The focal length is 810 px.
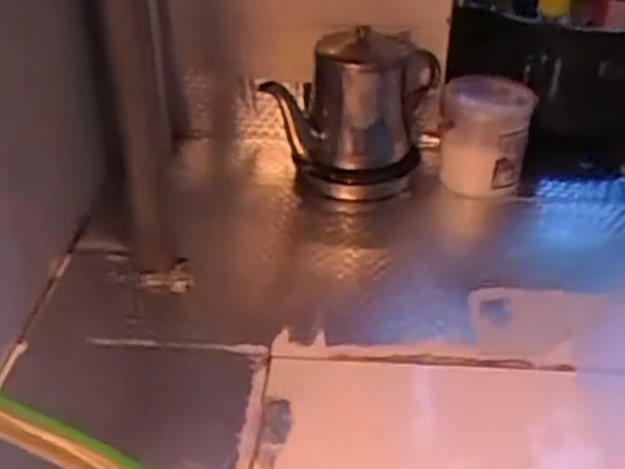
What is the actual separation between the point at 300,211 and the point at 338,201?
0.04 metres

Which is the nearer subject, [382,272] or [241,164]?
[382,272]

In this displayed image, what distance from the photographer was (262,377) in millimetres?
569

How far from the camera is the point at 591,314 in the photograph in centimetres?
63.2

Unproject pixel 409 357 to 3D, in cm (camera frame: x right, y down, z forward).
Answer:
(7.2, 9.1, 59.5)

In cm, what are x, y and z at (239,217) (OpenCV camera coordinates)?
(-6.7, -1.5, 73.6)

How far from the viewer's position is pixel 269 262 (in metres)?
0.69

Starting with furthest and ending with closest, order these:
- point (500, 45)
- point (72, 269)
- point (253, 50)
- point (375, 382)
point (253, 50) > point (500, 45) > point (72, 269) > point (375, 382)

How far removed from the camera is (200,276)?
2.177 ft

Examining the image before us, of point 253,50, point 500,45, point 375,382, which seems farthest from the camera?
point 253,50

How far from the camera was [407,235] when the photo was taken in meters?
0.78

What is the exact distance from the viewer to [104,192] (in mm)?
713

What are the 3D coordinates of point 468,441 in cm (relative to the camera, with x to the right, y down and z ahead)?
(10.3, 13.6, 52.9)

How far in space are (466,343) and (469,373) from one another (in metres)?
0.03

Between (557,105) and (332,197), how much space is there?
0.28 meters

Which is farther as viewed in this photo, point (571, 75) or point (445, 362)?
point (571, 75)

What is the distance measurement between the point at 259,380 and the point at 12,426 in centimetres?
23.9

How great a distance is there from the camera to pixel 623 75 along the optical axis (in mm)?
850

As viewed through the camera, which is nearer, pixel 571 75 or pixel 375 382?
pixel 375 382

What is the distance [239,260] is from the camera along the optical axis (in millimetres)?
682

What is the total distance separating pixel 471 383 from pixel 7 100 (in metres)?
0.44

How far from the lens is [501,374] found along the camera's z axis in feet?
1.91

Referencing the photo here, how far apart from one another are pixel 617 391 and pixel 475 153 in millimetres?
281
